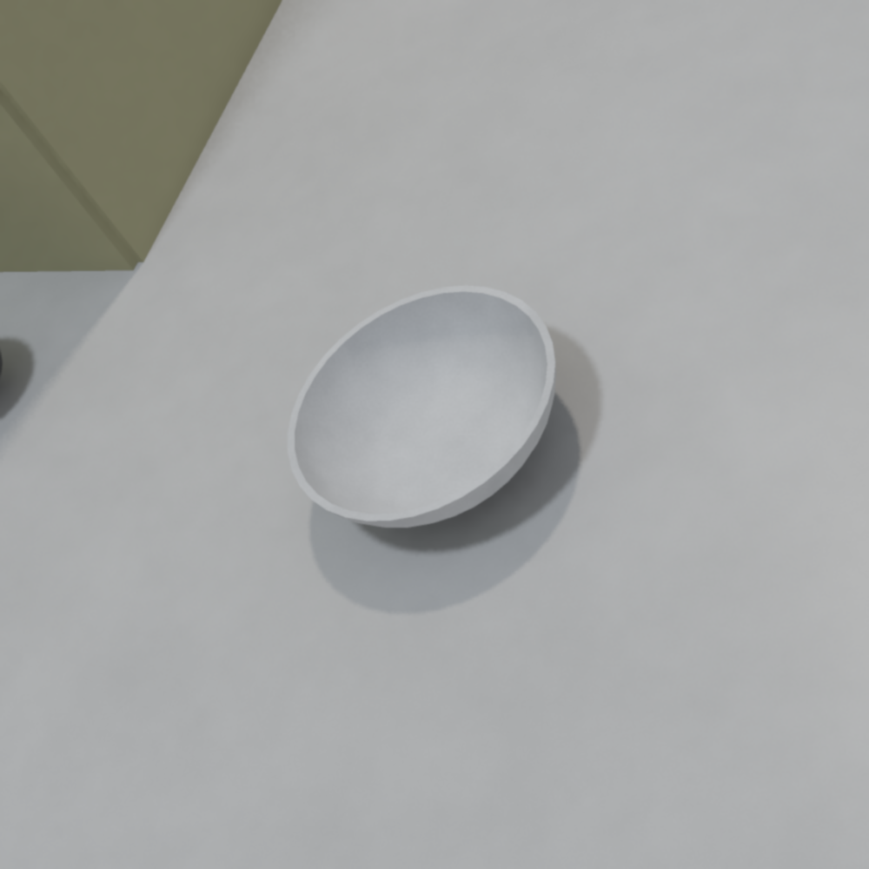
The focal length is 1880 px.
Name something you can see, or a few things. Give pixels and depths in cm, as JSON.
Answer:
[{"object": "bowl", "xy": [424, 407], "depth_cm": 74.1}]

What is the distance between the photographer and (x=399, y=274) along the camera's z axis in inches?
31.56

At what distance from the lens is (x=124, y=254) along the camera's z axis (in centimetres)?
87.6

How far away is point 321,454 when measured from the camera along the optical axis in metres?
0.73

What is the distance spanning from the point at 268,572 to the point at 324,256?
0.546 feet

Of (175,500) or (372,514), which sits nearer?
(372,514)

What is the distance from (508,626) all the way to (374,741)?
0.203 ft

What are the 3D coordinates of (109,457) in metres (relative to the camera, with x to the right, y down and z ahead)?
(-0.139, 0.010, 0.808)

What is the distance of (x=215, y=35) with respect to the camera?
3.022 ft

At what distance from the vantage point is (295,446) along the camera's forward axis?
2.356 feet

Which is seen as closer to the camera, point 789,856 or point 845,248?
point 789,856

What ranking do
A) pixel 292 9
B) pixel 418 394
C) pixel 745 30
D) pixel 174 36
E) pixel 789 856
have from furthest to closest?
pixel 292 9 → pixel 174 36 → pixel 745 30 → pixel 418 394 → pixel 789 856

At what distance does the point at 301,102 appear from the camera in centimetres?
90.6

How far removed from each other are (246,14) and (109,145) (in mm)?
126

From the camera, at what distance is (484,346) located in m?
0.74

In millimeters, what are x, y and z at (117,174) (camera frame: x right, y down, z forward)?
(-145, -119, 864)

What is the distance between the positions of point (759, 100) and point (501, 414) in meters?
0.18

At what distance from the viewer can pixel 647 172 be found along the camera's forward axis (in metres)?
0.78
